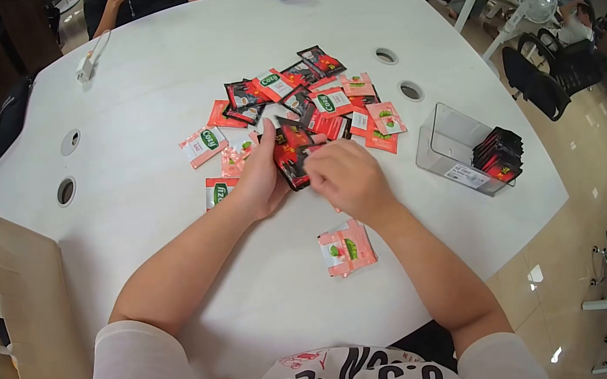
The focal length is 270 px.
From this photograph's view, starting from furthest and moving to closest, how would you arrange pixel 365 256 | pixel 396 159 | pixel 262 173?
1. pixel 396 159
2. pixel 365 256
3. pixel 262 173

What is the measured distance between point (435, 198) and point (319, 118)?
10.21 inches

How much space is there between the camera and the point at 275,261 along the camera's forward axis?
38.1 cm

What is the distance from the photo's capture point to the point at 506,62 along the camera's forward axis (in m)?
1.164

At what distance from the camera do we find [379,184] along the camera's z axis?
1.039ft

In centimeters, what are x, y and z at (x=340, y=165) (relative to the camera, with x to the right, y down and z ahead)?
(4.3, -2.8, 30.3)

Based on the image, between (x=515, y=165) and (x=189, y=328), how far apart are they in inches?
24.34

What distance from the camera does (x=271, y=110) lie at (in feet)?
1.577

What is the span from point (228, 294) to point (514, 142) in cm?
57.1

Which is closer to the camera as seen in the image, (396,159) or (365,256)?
(365,256)

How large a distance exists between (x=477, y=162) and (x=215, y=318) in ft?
1.816

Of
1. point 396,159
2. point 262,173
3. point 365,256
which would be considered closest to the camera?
point 262,173

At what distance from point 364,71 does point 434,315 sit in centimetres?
51.0

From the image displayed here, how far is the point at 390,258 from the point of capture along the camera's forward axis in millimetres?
394

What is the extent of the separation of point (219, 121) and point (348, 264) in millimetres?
330

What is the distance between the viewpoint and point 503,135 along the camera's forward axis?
39.0 cm

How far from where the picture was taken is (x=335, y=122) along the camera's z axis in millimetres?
473

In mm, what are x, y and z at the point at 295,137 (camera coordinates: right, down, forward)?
(-12, -75, 384)

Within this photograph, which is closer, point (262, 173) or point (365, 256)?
point (262, 173)

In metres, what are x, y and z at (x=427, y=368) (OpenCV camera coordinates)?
(0.150, 0.238, 0.259)

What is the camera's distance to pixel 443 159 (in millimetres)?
452

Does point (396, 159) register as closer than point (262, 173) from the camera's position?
No

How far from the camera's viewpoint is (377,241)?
418mm
